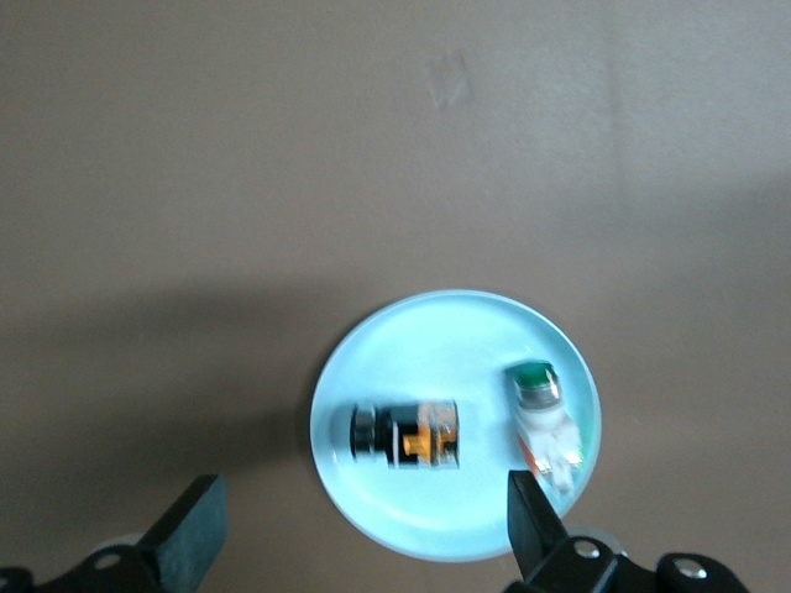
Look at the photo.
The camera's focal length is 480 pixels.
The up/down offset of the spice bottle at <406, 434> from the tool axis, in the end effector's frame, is 2.9 cm down.
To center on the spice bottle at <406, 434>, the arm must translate right.
